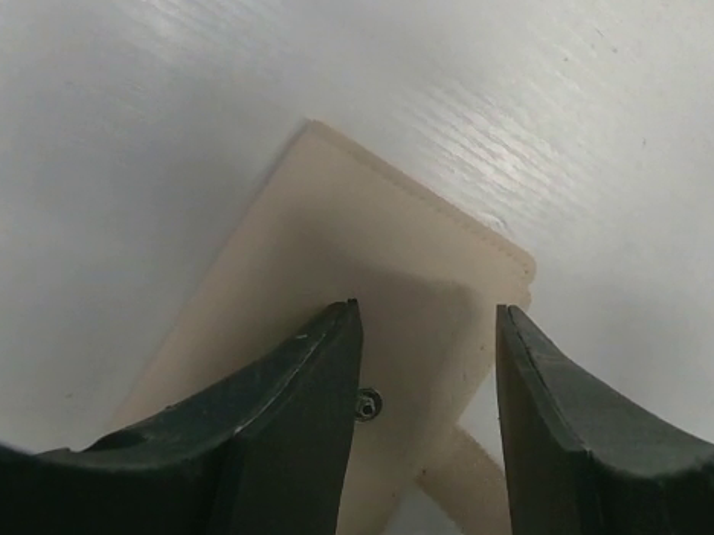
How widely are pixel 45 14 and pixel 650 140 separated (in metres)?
0.154

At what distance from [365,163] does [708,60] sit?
0.113 m

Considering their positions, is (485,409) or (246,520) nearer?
(246,520)

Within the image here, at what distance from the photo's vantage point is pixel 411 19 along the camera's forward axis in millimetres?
145

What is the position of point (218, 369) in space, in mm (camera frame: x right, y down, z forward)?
(-30, 23, 156)

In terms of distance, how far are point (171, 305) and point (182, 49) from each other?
0.053 metres

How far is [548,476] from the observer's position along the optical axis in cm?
6.2

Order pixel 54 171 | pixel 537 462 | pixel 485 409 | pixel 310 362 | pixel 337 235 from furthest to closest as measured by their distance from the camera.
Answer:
pixel 485 409
pixel 337 235
pixel 54 171
pixel 310 362
pixel 537 462

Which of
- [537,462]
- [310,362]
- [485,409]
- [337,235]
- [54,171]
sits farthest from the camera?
[485,409]

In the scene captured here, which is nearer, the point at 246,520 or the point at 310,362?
the point at 246,520

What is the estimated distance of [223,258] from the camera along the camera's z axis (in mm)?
148

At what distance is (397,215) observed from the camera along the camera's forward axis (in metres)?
0.160

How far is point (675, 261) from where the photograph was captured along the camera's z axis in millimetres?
205

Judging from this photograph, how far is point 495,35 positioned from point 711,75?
3.13 inches

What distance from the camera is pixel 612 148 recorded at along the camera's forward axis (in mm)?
180

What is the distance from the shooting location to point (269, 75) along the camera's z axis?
13.8 cm

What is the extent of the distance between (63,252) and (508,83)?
10.6 cm

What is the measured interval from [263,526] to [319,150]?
88mm

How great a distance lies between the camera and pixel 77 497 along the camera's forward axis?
0.048 m

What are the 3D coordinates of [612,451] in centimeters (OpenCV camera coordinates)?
(2.7, 2.0, 6.8)

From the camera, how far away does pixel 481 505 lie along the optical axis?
193 millimetres

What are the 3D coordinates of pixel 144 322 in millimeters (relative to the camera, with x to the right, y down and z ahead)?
(-44, 11, 147)

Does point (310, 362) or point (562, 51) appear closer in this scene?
point (310, 362)
